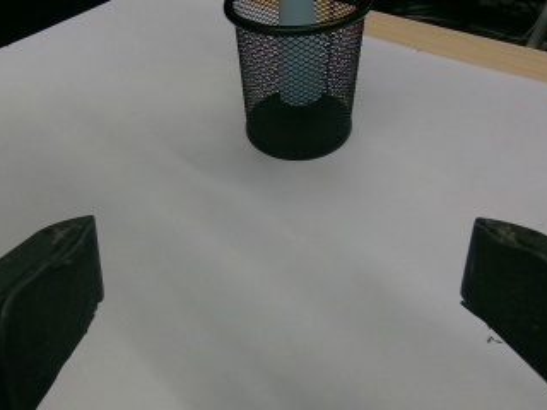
further back: pixel (207, 210) or pixel (99, 58): Pixel (99, 58).
pixel (219, 125) camera depth: 30 cm.
closer one (pixel (325, 93), pixel (64, 38)): Pixel (325, 93).
estimated 3D distance, pixel (11, 229) to pixel (64, 38): 29 cm.
Euclidean pixel (99, 58)–pixel (325, 93): 28 cm.
range pixel (207, 210) to pixel (243, 40): 11 cm.
